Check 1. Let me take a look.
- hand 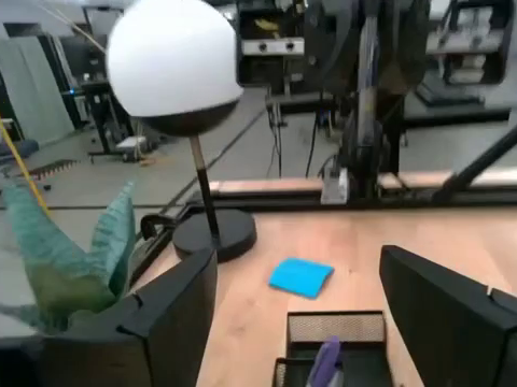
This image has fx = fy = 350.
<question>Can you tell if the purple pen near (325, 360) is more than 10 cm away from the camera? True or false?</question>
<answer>true</answer>
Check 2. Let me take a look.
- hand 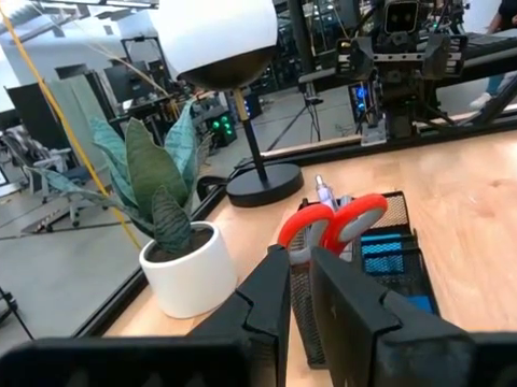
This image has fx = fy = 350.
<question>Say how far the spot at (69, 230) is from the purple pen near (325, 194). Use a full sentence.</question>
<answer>Measured point to point, the spot at (69, 230) and the purple pen near (325, 194) are 396.9 cm apart.</answer>
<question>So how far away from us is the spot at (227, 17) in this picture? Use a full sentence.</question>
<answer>From the viewpoint of this photo, the spot at (227, 17) is 52.3 cm away.</answer>
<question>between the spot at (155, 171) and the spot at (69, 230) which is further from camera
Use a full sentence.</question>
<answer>Between the spot at (155, 171) and the spot at (69, 230), the one lying at greater depth is the spot at (69, 230).</answer>
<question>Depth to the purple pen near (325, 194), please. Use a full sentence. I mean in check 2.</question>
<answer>Relative to the camera, the purple pen near (325, 194) sits at a depth of 31.6 cm.</answer>
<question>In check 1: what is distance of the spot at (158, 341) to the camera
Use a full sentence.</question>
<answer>Relative to the camera, the spot at (158, 341) sits at a depth of 6.3 cm.</answer>
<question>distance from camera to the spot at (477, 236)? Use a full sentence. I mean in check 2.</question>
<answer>Measured from the camera, the spot at (477, 236) is 37.2 cm away.</answer>
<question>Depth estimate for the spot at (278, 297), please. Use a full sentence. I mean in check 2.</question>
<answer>The distance from the camera to the spot at (278, 297) is 7.1 cm.</answer>
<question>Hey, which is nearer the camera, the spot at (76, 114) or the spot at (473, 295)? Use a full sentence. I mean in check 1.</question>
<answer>Of the spot at (76, 114) and the spot at (473, 295), the camera is closer to the spot at (473, 295).</answer>
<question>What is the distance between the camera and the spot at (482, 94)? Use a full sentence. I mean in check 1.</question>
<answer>The spot at (482, 94) has a depth from the camera of 106.1 cm.</answer>
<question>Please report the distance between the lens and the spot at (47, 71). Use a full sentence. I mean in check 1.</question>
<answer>The distance between the camera and the spot at (47, 71) comes out to 494.7 cm.</answer>
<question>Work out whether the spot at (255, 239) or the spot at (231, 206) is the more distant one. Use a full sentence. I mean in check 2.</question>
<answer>Given the spot at (255, 239) and the spot at (231, 206), the farther one from the lens is the spot at (231, 206).</answer>
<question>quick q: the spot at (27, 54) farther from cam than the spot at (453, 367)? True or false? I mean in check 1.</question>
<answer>true</answer>
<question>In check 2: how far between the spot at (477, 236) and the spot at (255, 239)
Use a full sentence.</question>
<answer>The vector from the spot at (477, 236) to the spot at (255, 239) has a length of 28.6 cm.</answer>
